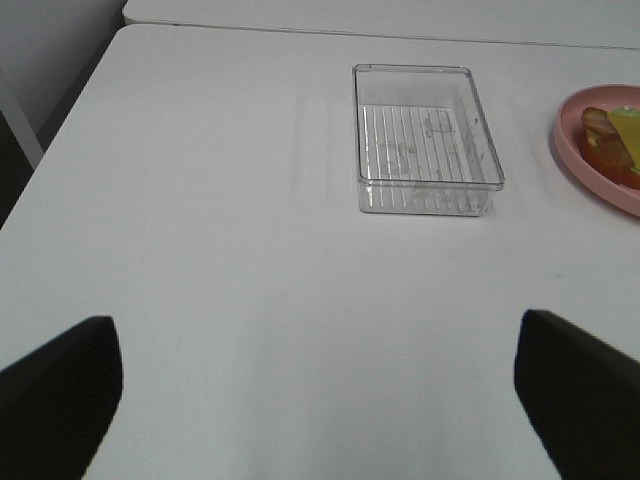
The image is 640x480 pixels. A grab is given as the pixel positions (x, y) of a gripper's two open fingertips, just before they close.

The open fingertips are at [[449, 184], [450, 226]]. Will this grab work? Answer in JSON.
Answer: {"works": true}

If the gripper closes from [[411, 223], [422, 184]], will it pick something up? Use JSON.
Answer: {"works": true}

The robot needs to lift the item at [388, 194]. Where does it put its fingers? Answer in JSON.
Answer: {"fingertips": [[454, 162], [504, 165]]}

